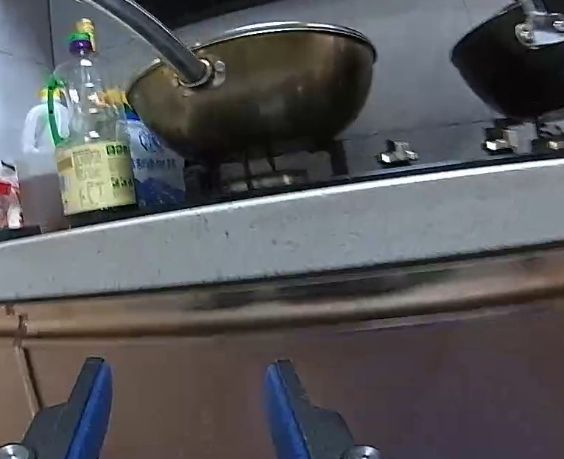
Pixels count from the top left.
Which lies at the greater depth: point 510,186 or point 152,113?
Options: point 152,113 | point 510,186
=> point 152,113
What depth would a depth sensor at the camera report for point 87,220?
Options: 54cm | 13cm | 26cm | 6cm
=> 54cm
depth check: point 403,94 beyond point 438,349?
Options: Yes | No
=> Yes
